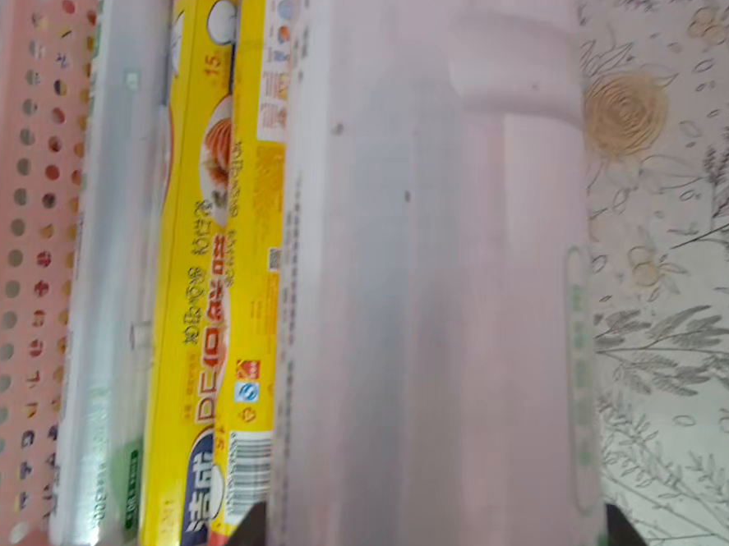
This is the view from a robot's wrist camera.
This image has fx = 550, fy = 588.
> Give a pixel on a white green-labelled roll, and its distance along the optical axis in centimetres.
431,170, 7.2cm
> Give the pixel coordinates of the pink basket.
22,255
> depth from camera for the spot at pixel 542,23
Answer in centimetres.
7.7cm
> Work out how far the spot at pixel 80,58 is from the camera's viewpoint. Answer in centimetres.
33.6cm
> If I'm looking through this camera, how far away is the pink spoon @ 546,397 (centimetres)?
I don't see a pink spoon.
